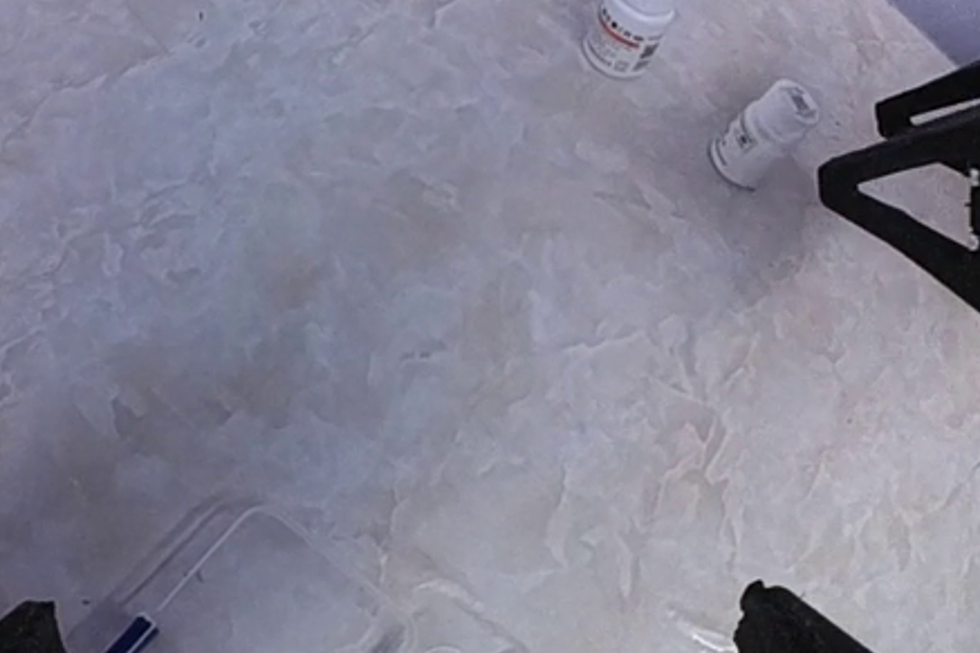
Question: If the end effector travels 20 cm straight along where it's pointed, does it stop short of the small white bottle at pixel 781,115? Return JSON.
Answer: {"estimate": true}

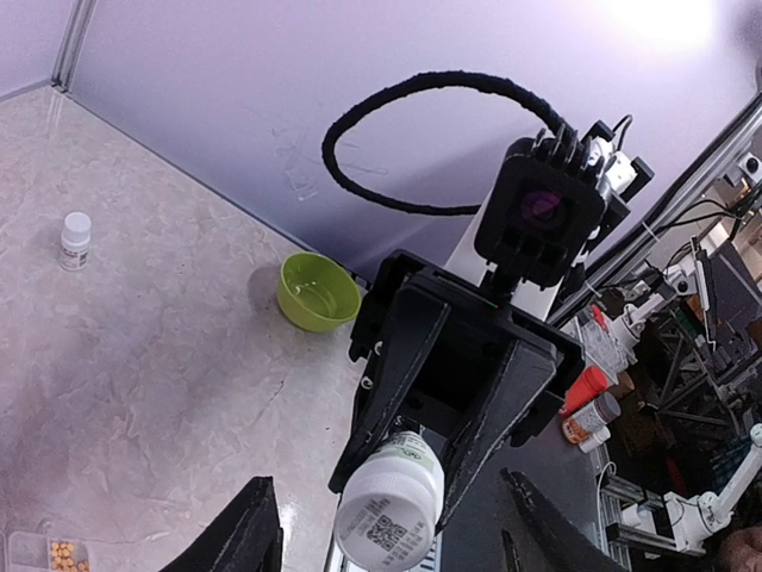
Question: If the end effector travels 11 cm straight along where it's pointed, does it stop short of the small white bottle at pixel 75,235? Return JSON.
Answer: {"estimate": true}

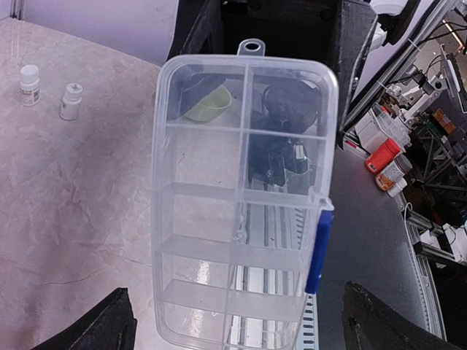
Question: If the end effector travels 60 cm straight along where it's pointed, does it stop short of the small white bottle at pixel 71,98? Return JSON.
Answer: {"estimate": false}

